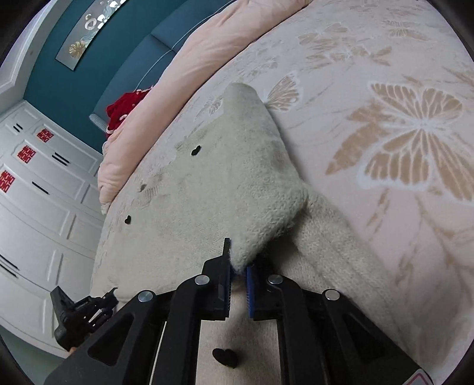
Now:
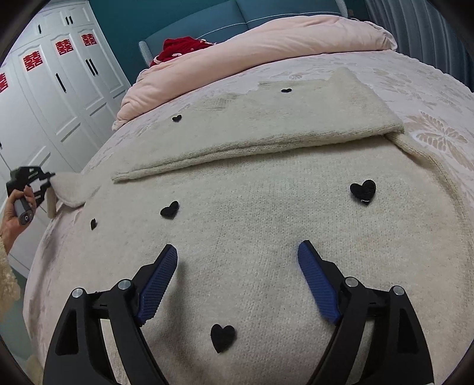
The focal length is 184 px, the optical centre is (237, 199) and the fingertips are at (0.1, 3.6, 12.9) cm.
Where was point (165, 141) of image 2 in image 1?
[127, 256]
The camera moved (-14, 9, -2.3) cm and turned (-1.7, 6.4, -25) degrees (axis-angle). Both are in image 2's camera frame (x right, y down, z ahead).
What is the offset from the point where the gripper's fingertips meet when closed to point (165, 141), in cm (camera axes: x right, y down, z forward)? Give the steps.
Match in image 1: (127, 256)
Lens distortion: too large to triangulate
Estimated depth ~ 26.5 cm
Right of the camera ~ -11.4 cm
Down from the camera ~ -9.2 cm
From the fingertips = (right, down, depth) - fingertips = (-11.4, -9.2, 26.5) - (0.1, 3.6, 12.9) = (-11.5, -12.8, 13.6) cm
Between the fingers? no
